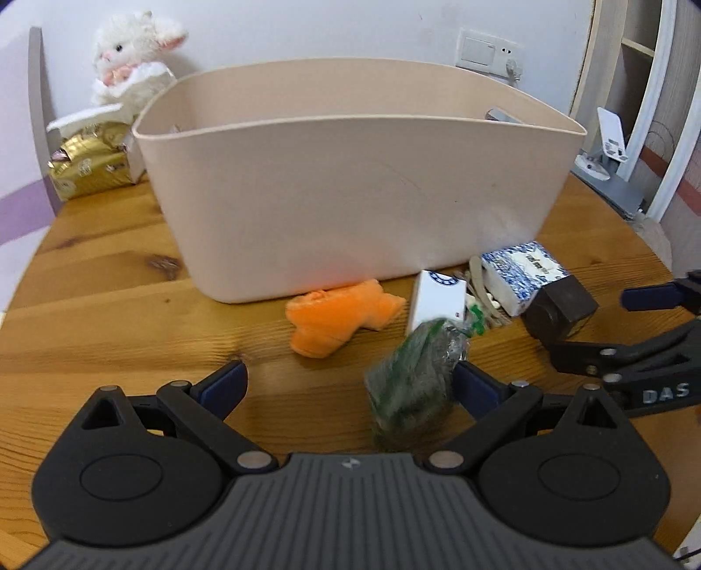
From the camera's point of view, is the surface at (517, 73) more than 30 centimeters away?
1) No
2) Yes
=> 2) Yes
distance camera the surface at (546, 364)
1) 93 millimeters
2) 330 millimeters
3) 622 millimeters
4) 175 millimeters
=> 4) 175 millimeters
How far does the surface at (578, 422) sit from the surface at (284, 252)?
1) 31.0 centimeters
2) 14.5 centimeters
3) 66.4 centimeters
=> 2) 14.5 centimeters
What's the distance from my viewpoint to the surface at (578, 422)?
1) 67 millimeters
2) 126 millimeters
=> 1) 67 millimeters
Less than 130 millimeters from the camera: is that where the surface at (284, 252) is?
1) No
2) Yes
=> 1) No
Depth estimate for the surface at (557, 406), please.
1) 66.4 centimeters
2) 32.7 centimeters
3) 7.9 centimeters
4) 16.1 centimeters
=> 3) 7.9 centimeters
